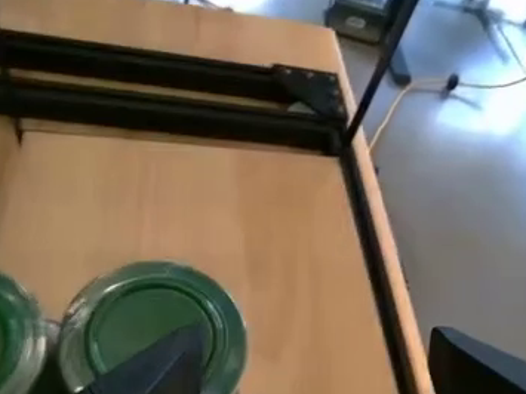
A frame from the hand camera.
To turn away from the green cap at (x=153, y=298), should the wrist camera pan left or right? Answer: right
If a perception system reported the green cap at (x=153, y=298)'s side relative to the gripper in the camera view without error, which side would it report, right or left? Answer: left
